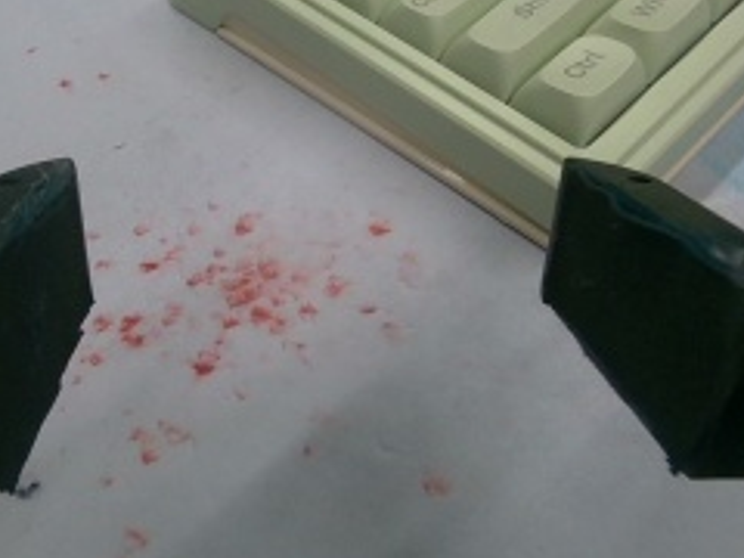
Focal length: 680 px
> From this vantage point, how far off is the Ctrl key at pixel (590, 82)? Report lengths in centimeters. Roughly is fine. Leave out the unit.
13
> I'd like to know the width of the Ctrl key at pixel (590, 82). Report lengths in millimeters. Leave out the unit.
16
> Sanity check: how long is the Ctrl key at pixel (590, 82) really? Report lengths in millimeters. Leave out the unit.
23
